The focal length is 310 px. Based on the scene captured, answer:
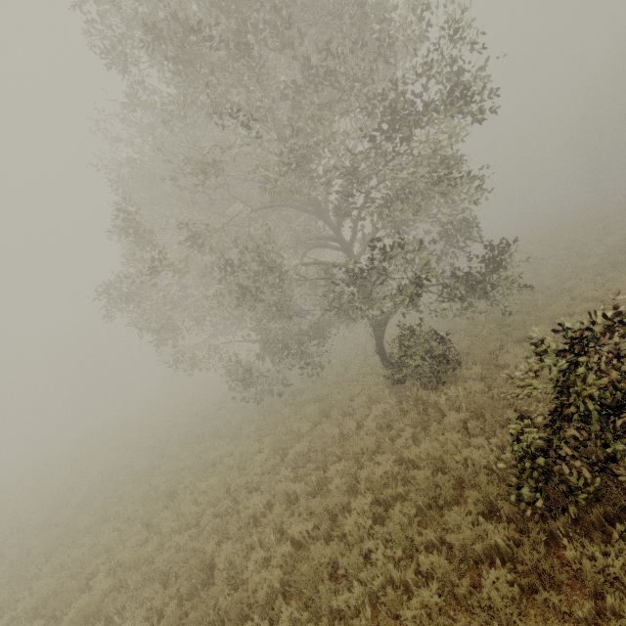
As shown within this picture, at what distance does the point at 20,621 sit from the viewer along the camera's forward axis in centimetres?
827

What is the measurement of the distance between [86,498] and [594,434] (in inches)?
780

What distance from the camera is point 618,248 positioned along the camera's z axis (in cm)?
1681

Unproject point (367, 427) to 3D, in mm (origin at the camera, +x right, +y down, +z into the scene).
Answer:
(1699, 3597, 9797)

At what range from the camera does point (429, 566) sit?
16.5 ft

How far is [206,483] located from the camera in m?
10.8

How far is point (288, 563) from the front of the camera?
646cm

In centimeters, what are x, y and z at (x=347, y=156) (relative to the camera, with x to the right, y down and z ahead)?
(119, -537, 1071)

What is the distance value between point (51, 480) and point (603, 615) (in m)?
29.2

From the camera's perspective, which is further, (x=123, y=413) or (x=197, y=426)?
(x=123, y=413)

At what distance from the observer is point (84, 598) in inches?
298

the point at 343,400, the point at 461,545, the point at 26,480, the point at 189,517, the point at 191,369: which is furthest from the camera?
the point at 26,480

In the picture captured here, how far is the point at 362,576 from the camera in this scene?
17.7ft

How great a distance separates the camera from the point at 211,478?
1132cm

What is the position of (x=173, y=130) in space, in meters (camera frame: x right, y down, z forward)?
(-4.53, -5.92, 10.16)

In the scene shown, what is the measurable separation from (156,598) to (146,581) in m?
1.12

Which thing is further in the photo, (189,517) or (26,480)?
(26,480)

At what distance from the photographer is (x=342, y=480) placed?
802 centimetres

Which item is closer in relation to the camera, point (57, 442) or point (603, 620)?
point (603, 620)

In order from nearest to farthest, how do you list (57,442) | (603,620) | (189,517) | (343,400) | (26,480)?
(603,620) → (189,517) → (343,400) → (26,480) → (57,442)

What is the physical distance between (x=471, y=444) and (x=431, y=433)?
1.31 m

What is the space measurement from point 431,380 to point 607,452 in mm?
6916

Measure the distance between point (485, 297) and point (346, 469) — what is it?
7757mm
